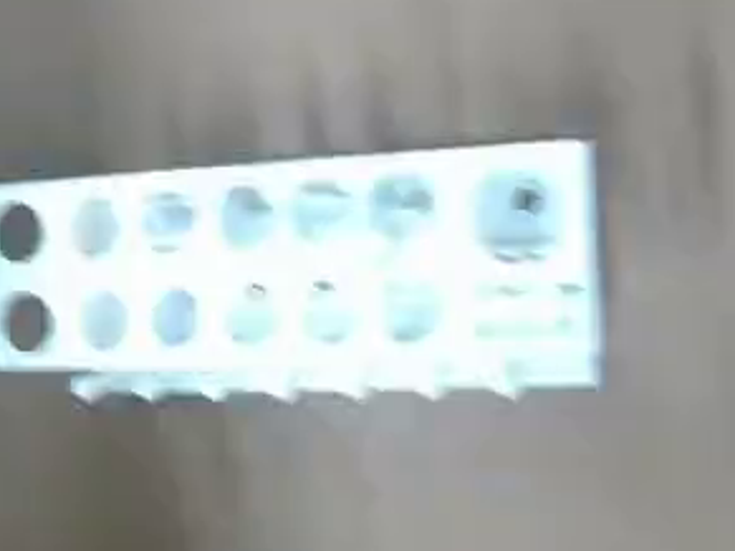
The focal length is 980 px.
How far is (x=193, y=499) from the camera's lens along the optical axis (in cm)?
45.3

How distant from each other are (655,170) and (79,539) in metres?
0.31

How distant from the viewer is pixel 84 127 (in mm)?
441

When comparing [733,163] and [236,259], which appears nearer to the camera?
[236,259]

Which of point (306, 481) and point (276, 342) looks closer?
point (276, 342)

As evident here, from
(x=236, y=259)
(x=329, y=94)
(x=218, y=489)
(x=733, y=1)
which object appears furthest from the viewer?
(x=218, y=489)

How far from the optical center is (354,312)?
0.33 m

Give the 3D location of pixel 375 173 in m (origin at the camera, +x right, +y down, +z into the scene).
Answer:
(0.002, -0.033, 0.321)

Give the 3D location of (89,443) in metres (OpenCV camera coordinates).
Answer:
(-0.133, 0.080, 0.460)

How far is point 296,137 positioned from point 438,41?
72mm

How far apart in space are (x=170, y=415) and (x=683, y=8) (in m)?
0.28

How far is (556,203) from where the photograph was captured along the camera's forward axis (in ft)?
1.31

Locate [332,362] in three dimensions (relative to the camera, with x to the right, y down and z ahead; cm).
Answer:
(-1.3, 3.0, 33.6)

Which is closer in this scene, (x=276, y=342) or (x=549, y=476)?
(x=276, y=342)

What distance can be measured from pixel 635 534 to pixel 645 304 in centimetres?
9.7

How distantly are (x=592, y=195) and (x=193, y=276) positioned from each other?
166mm

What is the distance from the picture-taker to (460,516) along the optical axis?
0.43 metres

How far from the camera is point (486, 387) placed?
16.42 inches

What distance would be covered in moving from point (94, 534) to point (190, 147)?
0.19 metres

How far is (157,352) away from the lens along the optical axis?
34.5 centimetres

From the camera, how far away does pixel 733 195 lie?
38.9 cm

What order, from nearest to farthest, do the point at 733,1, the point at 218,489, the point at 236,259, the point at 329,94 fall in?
the point at 236,259, the point at 733,1, the point at 329,94, the point at 218,489

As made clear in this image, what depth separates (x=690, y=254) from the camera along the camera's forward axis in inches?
15.54
